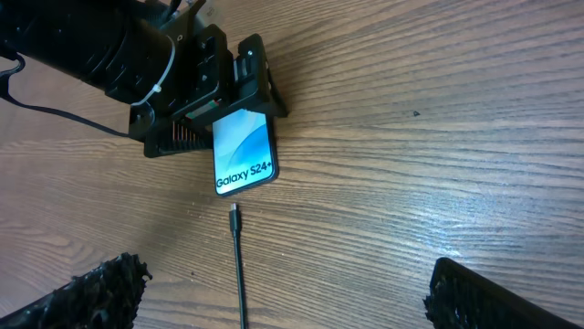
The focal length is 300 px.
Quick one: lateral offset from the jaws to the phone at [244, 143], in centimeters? Left 5 cm
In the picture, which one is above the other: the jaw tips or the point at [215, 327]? The jaw tips
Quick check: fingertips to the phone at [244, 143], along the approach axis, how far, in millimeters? 214 mm
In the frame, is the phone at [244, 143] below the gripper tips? No
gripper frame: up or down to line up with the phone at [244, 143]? Down
